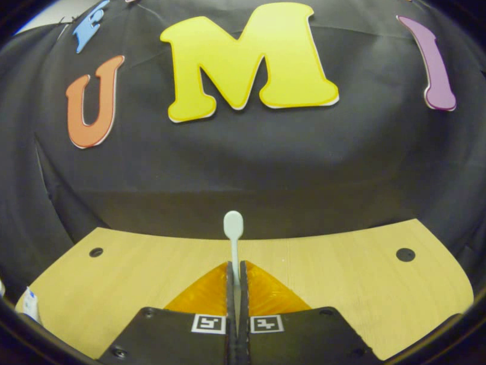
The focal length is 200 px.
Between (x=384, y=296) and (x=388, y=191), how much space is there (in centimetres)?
25.9

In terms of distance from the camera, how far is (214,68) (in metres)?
0.33

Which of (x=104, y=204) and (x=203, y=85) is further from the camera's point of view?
(x=104, y=204)

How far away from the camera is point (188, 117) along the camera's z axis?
0.38 meters

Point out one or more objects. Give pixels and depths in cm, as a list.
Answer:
- desktop [351,283]: 26.8 cm

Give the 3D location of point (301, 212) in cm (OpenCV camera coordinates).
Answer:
(12.8, 7.2, 41.8)

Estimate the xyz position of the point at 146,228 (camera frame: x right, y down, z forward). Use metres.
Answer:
(-0.280, 0.148, 0.513)

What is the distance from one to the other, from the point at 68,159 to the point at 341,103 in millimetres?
771

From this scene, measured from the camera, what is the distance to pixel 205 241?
1.548 ft

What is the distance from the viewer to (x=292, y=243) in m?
0.42

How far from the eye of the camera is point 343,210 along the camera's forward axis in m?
0.40

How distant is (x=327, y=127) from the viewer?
330mm

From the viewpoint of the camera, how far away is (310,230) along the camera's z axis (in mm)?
435

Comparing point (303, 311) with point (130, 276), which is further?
point (130, 276)

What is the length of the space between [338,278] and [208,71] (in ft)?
1.67

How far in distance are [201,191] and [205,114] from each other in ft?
0.61

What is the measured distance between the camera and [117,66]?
1.203 ft

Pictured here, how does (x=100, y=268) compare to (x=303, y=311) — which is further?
(x=100, y=268)
